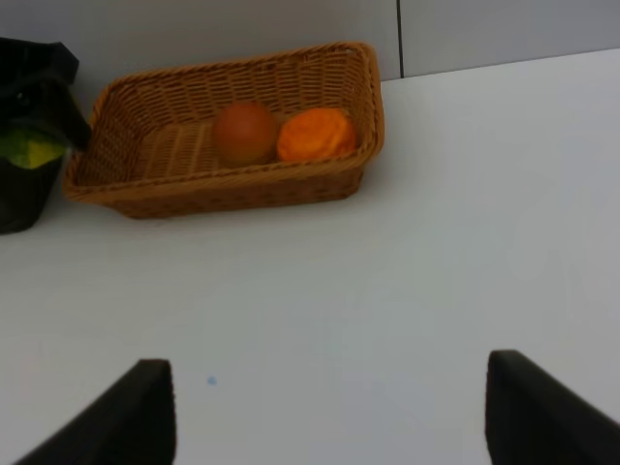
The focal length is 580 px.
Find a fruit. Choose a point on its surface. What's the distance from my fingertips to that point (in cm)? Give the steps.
Where the fingertips would meet: at (332, 387), depth ~ 12.0 cm
Fruit: at (322, 133), depth ~ 51.5 cm
Forward = object depth - fingertip depth = 51.5 - 12.0 = 39.5 cm
Right of the fingertips ~ 0.6 cm
Down from the fingertips ~ -12.2 cm
Straight-line distance = sqrt(forward**2 + right**2 + down**2) = sqrt(39.5**2 + 0.6**2 + (-12.2)**2) = 41.3 cm
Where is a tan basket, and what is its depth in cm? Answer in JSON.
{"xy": [149, 165], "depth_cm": 62.0}
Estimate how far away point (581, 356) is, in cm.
40.5
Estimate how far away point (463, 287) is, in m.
0.46
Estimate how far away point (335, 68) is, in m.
0.62
